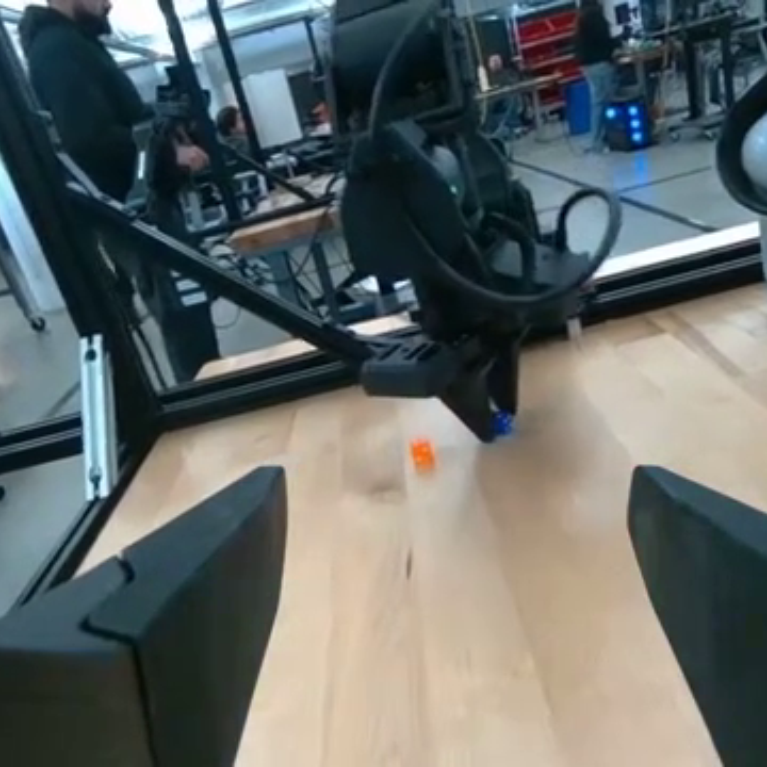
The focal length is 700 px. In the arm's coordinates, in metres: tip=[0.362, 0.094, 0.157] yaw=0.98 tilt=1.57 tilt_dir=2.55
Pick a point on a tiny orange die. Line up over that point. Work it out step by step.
Tiny orange die: at (420, 452)
Where the gripper would land: below the image
Offset right in the image ≈ -0.042 m
Offset up in the image ≈ 0.338 m
Image right, in the arm's axes = (cos(yaw), sin(yaw)) = (cos(0.98), sin(0.98)) = (0.557, 0.830)
Image up, in the arm's axes = (-sin(yaw), cos(yaw)) = (-0.830, 0.557)
Move = offset right · image right + offset up · image up = -0.042 · (0.557, 0.830) + 0.338 · (-0.830, 0.557) = (-0.304, 0.153) m
Goal = tip + move = (0.362, 0.094) + (-0.304, 0.153) = (0.058, 0.247) m
Length of the move = √((-0.304)² + 0.153²) = 0.340 m
Already lined up (within 0.02 m)? 0.340 ≥ 0.02, so no
